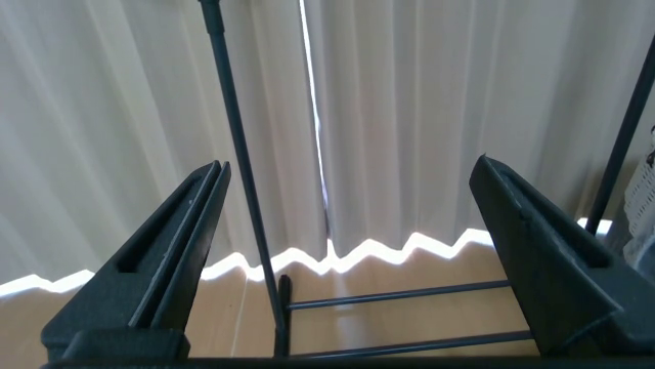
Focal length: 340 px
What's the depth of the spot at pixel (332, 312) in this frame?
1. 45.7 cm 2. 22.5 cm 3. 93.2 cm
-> 3. 93.2 cm
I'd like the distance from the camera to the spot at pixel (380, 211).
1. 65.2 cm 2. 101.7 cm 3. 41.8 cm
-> 2. 101.7 cm
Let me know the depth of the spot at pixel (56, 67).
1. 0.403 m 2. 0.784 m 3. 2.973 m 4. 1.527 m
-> 2. 0.784 m
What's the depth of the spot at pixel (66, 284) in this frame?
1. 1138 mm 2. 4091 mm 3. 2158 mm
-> 1. 1138 mm
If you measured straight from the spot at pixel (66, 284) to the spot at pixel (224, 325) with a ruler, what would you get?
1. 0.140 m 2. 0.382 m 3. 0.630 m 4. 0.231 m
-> 3. 0.630 m
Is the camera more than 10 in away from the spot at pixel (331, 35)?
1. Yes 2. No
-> 1. Yes
